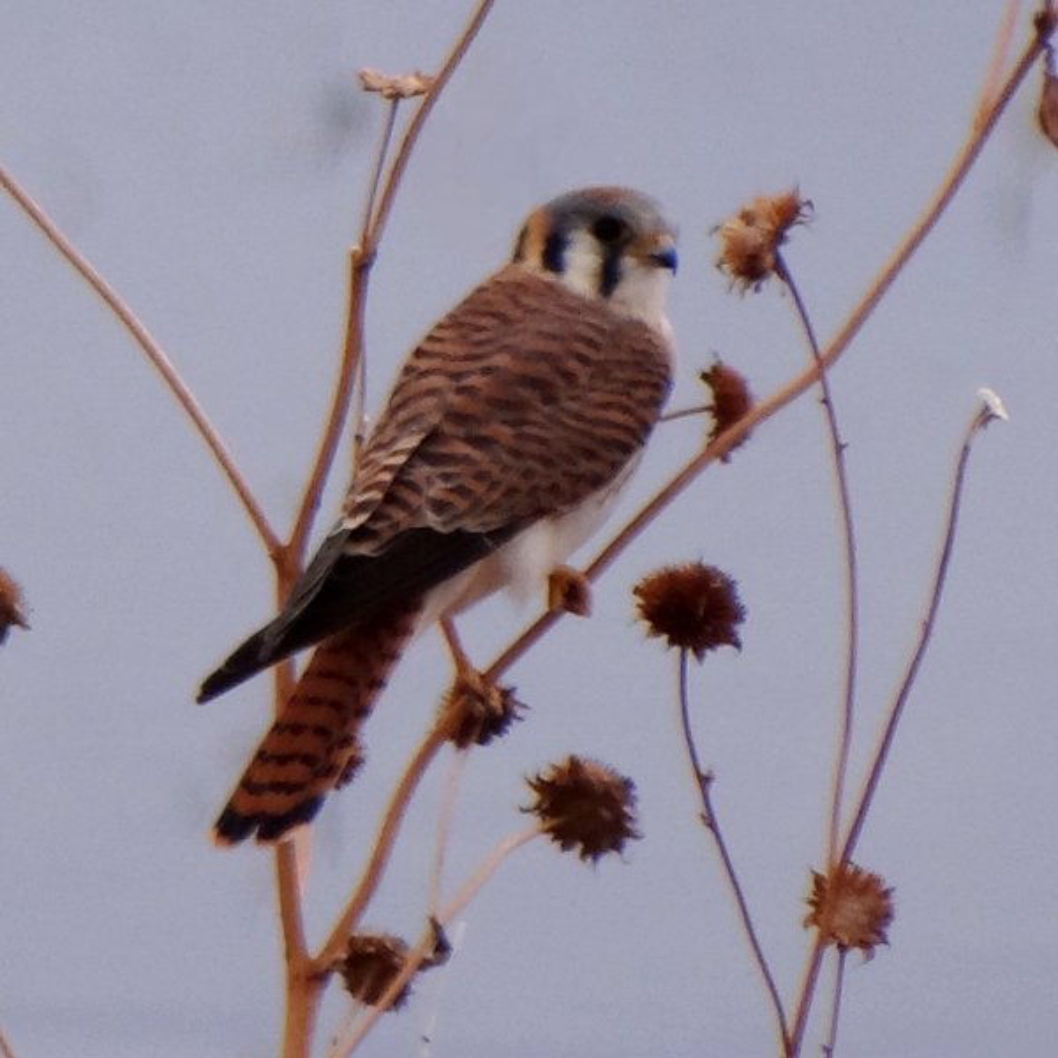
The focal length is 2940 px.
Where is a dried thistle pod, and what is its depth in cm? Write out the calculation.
Pixel: (584, 806)
Endpoints: (536, 774), (633, 838)
Span in pixels = sqrt((633 - 536)^2 + (838 - 774)^2) = 116 px
Physical span ≈ 3.1 cm
Distance = focal length * physical span / span in pixels = 2940 * 3.1 / 116 = 78.6 cm
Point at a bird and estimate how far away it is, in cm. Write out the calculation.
Pixel: (468, 484)
Endpoints: (219, 843), (658, 208)
Span in pixels = sqrt((658 - 219)^2 + (843 - 208)^2) = 772 px
Physical span ≈ 24.2 cm
Distance = focal length * physical span / span in pixels = 2940 * 24.2 / 772 = 92.2 cm
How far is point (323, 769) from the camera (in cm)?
78.4
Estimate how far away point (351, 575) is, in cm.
83.2
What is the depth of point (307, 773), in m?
0.775
